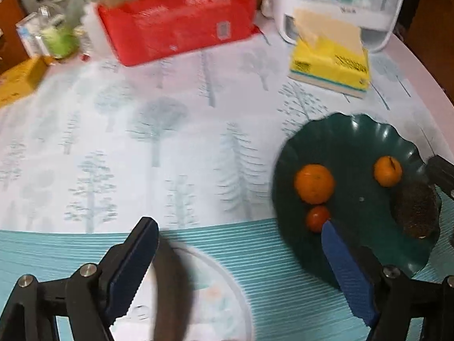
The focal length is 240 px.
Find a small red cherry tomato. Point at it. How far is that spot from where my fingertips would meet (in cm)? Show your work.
Where the fingertips would meet: at (236, 220), depth ≈ 13.1 cm
Small red cherry tomato: at (318, 214), depth ≈ 24.5 cm
Forward = object depth - fingertip depth = 24.5 - 13.1 = 11.4 cm
Right of the fingertips ≈ 8.7 cm
Down from the fingertips ≈ 2.7 cm
Total distance = √(forward² + right² + down²) = √(11.4² + 8.7² + 2.7²) = 14.6 cm
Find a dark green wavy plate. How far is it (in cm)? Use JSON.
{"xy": [347, 144], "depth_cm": 31.0}
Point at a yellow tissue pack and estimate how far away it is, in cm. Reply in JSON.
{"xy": [330, 56], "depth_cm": 33.8}
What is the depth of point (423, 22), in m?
1.317
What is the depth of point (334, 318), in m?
0.206
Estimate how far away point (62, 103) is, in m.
0.384
